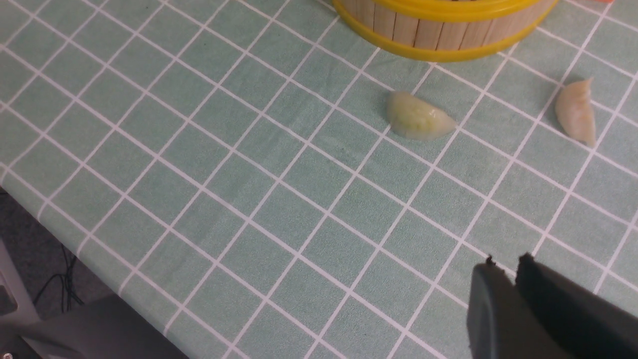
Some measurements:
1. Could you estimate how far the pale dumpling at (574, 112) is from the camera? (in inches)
Approximately 13.7 inches.
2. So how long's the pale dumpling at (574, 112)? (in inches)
Approximately 1.7 inches.
